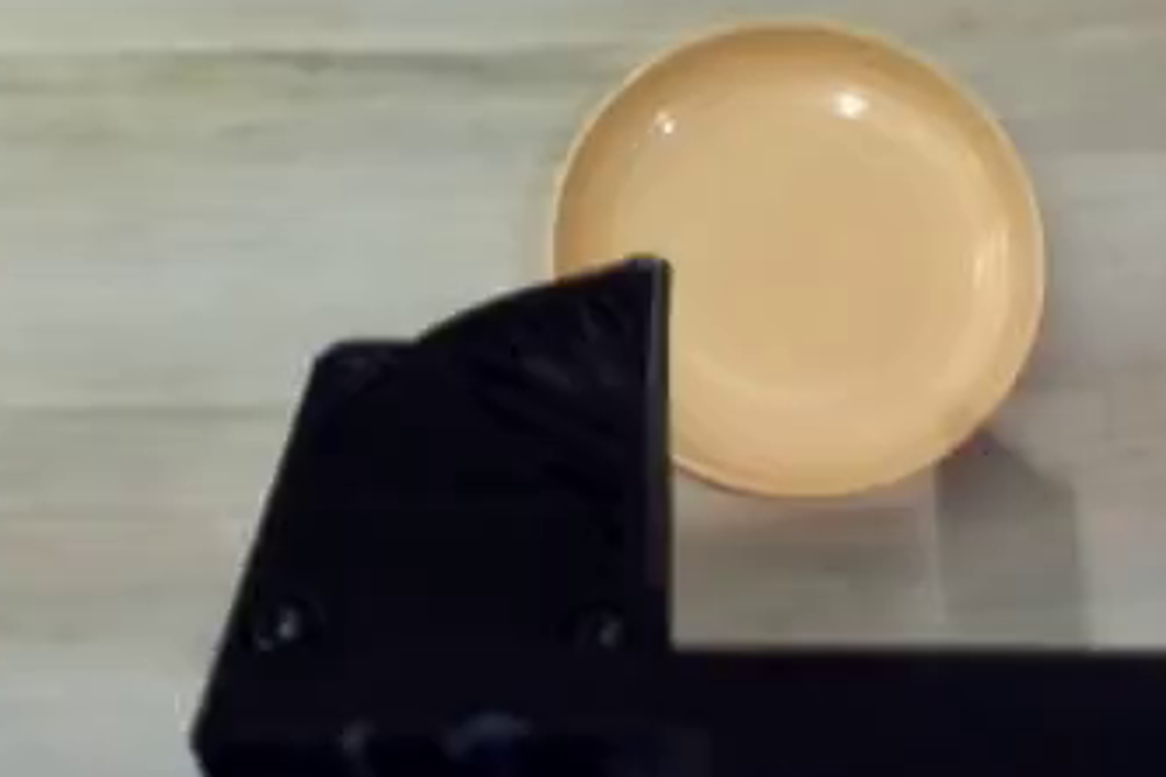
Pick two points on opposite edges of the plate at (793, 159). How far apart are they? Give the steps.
True span ~ 17.5 cm
Opposite edges: (682, 46), (940, 455)
Span in the image = sqrt((940 - 682)**2 + (455 - 46)**2) = 484 px
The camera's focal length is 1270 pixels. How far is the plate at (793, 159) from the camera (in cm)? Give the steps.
Distance = focal length * true span / span in the image = 1270 * 17.5 / 484 = 45.9 cm
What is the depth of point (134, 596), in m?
0.433
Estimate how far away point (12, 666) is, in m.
0.425
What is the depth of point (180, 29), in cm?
50.1
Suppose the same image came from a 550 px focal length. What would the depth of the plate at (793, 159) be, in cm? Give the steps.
Distance = focal length * true span / span in the image = 550 * 17.5 / 484 = 19.9 cm
